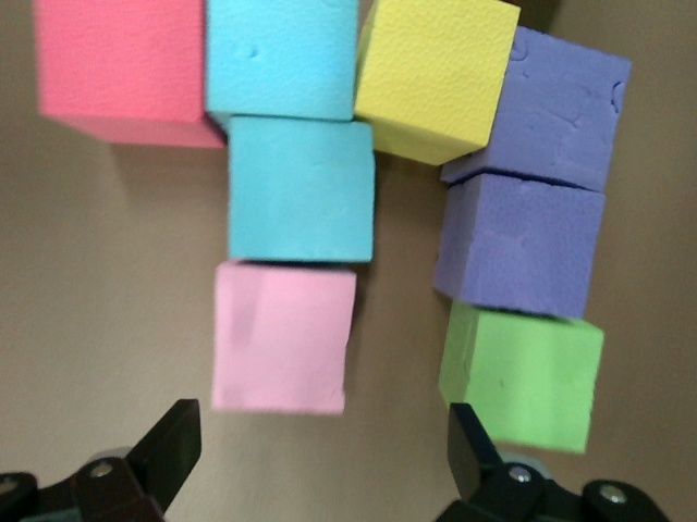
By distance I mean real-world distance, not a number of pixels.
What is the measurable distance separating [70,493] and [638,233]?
30.3 cm

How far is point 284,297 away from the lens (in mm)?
180

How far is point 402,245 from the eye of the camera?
0.244 metres

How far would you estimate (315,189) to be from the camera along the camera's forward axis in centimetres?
17.5

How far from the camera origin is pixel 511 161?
0.183 meters

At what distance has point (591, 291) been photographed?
10.25 inches

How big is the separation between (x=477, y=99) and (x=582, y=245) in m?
0.080

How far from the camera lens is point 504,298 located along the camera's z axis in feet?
0.624

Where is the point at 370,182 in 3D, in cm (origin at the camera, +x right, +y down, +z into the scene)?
(0.8, -3.5, 17.8)

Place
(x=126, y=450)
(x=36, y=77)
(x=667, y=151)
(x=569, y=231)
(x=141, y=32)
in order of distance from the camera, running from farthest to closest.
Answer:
(x=667, y=151) → (x=126, y=450) → (x=36, y=77) → (x=569, y=231) → (x=141, y=32)

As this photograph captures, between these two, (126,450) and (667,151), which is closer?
(126,450)

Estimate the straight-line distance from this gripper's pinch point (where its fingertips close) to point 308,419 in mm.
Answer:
91

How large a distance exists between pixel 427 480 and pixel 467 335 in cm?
11.5

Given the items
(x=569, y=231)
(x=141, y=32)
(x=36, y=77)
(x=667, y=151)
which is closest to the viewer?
(x=141, y=32)

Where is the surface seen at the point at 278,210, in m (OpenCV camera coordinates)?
(-0.030, -0.023, 0.175)

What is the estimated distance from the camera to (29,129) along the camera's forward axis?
21.3cm

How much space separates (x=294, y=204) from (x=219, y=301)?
5.2 cm

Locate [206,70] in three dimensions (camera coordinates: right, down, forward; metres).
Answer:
(-0.058, -0.077, 0.166)

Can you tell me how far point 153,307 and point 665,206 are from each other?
31.2cm

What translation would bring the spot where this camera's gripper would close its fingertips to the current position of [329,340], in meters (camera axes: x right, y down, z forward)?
(0.000, -0.029, 0.021)

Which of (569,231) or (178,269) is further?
(178,269)

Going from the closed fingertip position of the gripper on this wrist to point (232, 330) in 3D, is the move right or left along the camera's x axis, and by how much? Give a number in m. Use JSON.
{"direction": "left", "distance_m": 0.041}

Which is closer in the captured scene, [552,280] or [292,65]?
[292,65]

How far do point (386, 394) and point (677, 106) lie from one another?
24.9 cm

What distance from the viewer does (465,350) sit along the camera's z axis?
0.685 ft

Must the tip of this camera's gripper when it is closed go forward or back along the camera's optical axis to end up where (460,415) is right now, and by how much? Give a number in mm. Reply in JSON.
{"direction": "back", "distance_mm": 26}

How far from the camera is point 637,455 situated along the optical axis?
0.914ft
